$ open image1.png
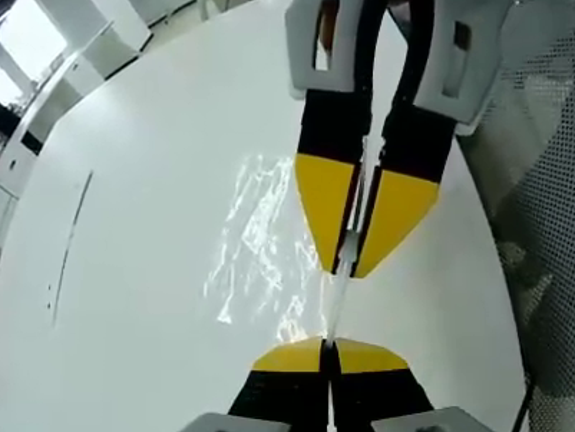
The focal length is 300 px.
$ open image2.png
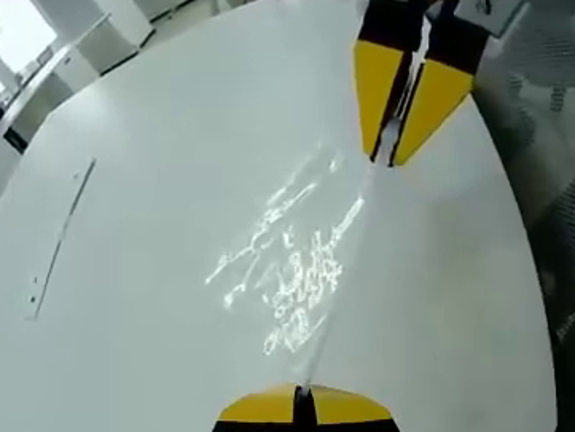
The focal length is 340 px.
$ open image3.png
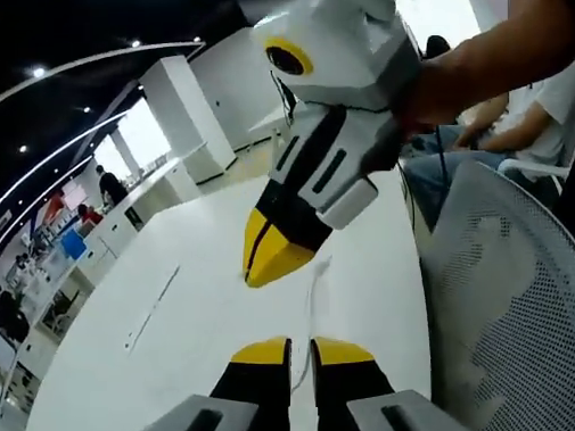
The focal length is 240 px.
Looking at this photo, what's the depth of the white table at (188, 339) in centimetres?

38.3 centimeters.

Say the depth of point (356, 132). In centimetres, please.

12.2 centimeters.

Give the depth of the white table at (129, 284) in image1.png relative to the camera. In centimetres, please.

32.0 centimeters.

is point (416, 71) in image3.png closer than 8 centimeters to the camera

No.

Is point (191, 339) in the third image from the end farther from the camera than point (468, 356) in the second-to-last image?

Yes.

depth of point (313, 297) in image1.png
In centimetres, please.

23.0 centimeters.

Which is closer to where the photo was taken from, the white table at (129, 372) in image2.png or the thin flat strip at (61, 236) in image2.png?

The white table.

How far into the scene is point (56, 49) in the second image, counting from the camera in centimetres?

368.5 centimeters.

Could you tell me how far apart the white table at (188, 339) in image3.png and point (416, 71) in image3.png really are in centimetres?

49.7 centimeters.

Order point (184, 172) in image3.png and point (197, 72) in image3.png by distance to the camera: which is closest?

Point (184, 172) in image3.png.

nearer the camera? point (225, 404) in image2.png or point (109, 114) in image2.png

Point (225, 404) in image2.png.

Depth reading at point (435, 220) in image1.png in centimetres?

21.7 centimeters.

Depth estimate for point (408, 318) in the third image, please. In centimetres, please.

26.2 centimeters.

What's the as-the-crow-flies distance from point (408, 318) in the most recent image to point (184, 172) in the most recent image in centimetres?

349.1 centimeters.

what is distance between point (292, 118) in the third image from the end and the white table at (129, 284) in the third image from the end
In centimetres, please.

27.4 centimeters.

